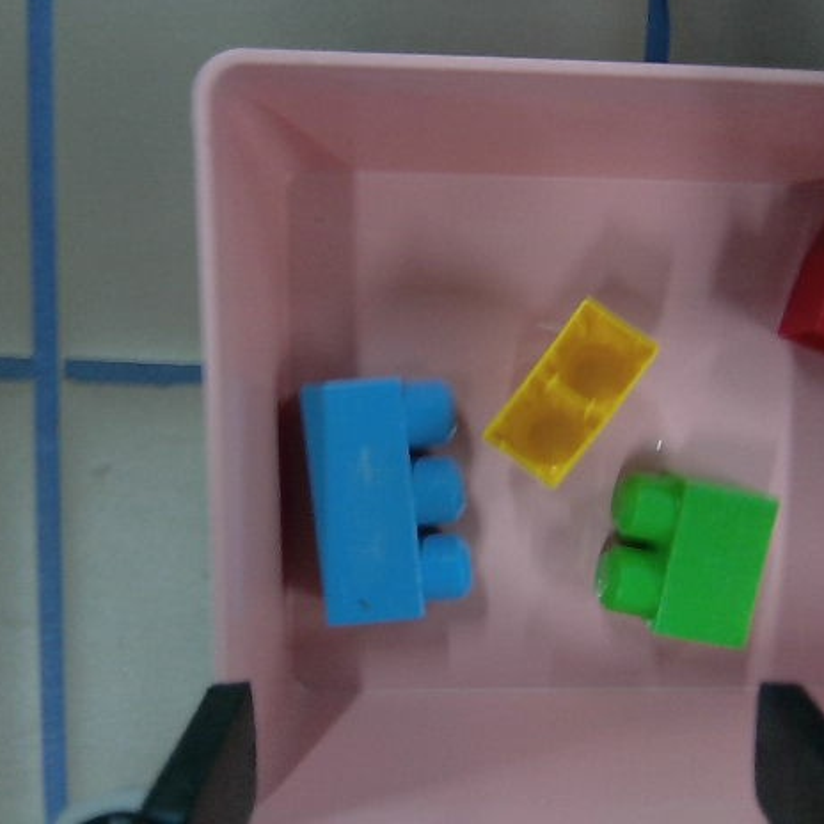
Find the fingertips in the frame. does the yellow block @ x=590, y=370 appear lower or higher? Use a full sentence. In the frame, the yellow block @ x=590, y=370 appears higher than the fingertips.
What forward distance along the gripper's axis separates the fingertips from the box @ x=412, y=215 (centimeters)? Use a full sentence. Along the gripper's pointing direction, the box @ x=412, y=215 lies ahead of the fingertips by 24.0 centimeters.
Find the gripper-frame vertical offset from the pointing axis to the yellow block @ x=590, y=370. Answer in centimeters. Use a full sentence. The up/down offset of the yellow block @ x=590, y=370 from the tool axis, in the gripper's own frame, is 4.8 centimeters up.
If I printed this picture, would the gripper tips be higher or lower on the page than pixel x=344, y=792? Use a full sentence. The gripper tips are higher in the picture.
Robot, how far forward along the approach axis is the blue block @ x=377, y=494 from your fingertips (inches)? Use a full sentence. The approach-axis offset between the TCP and the blue block @ x=377, y=494 is 7.4 inches.
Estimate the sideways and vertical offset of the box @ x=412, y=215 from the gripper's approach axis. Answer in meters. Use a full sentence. To center the box @ x=412, y=215 on the tool axis, the gripper moves 0.030 meters left and 0.118 meters up.
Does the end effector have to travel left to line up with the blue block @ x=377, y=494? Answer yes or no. Yes
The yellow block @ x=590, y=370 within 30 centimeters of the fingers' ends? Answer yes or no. Yes
